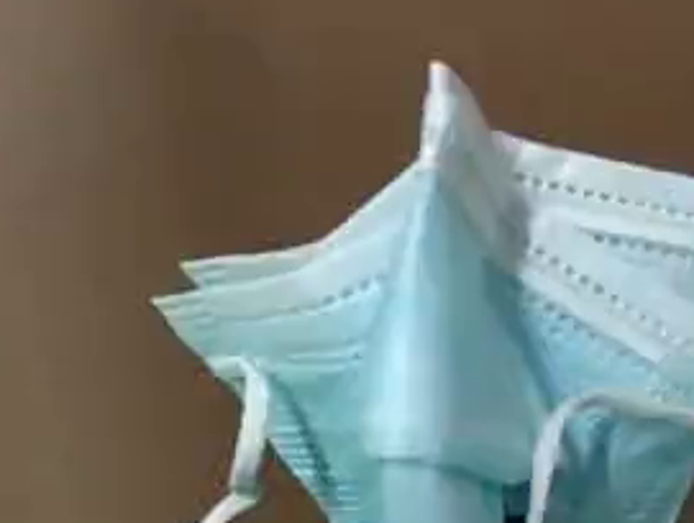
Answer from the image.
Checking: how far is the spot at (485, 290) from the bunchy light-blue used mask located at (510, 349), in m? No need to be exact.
0.01 metres
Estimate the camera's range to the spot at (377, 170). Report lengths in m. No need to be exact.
0.19 metres
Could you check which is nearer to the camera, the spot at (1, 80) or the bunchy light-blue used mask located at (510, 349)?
the bunchy light-blue used mask located at (510, 349)
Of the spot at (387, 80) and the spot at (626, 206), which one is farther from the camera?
the spot at (387, 80)
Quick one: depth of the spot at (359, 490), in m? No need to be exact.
0.14 metres
